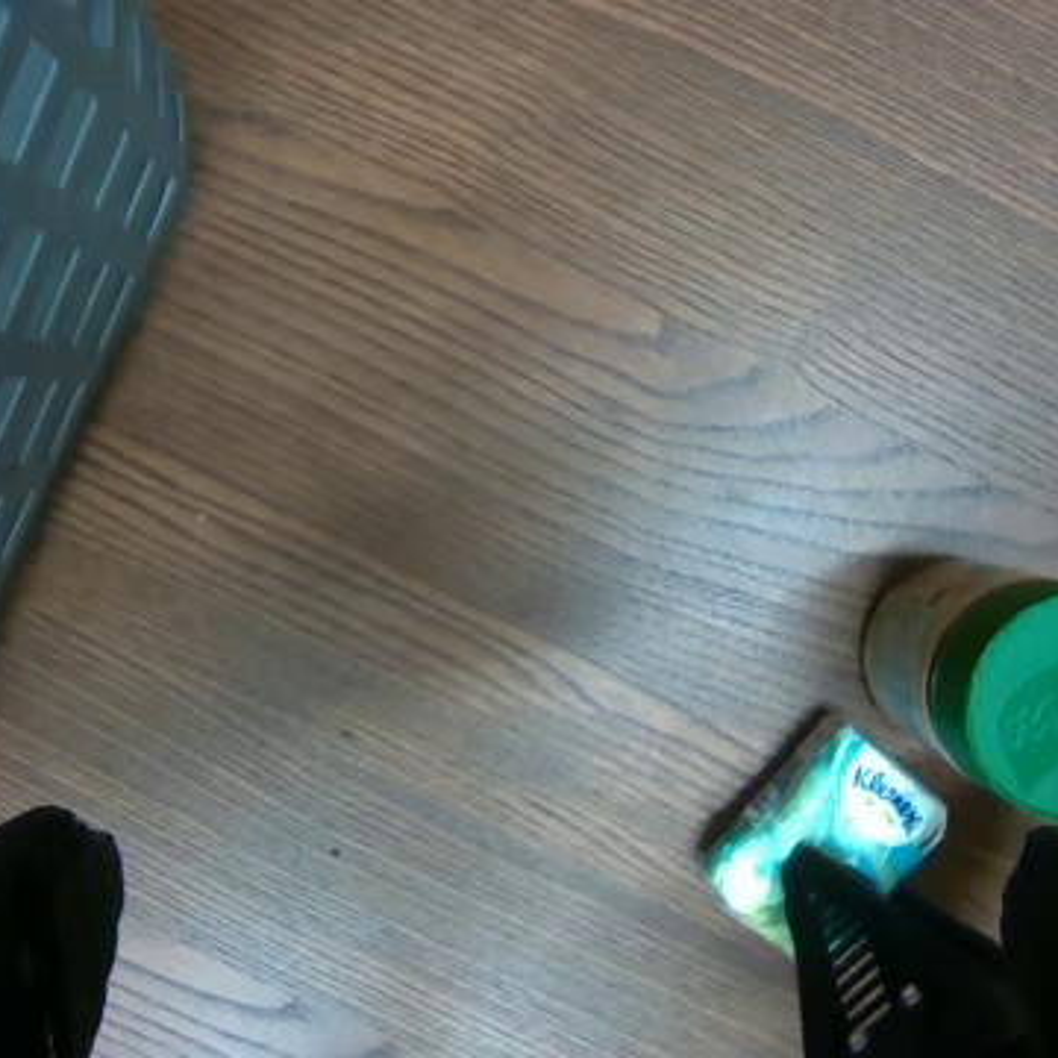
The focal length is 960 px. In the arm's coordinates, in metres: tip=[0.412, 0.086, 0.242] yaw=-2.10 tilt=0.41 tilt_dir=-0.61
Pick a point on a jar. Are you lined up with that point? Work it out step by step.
Jar: at (1027, 671)
Going straight down, the gripper lands at: (520, 590)
Gap right in the image ~ 0.139 m
Gap up in the image ~ -0.012 m
Image right, in the arm's axes = (cos(yaw), sin(yaw)) = (cos(-2.10), sin(-2.10)) = (-0.505, -0.863)
Image up, in the arm's axes = (-sin(yaw), cos(yaw)) = (0.863, -0.505)
Move = gap right * image right + gap up * image up = 0.139 * (-0.505, -0.863) + (-0.012) * (0.863, -0.505) = (-0.081, -0.114) m
Target = tip + move = (0.412, 0.086) + (-0.081, -0.114) = (0.331, -0.028) m
Distance to move = sqrt((-0.081)**2 + (-0.114)**2) = 0.140 m
Lined up (within 0.02 m)? 0.140 >= 0.02, so no
